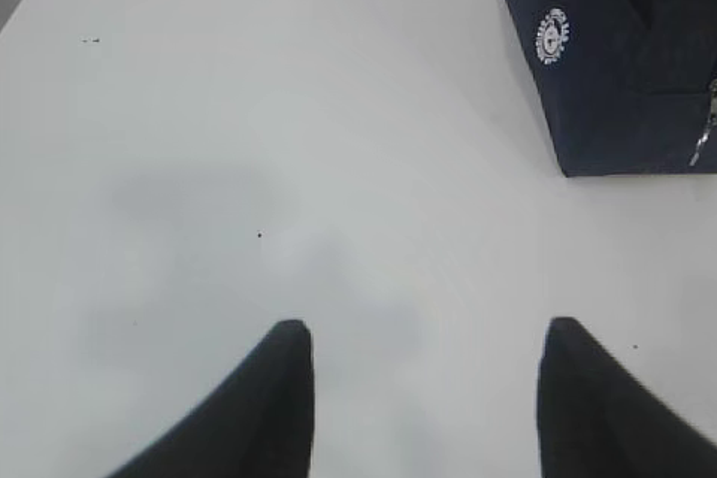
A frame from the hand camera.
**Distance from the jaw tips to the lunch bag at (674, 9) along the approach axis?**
It's 241 millimetres.

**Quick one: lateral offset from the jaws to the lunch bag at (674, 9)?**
Best guess: 115 millimetres right.

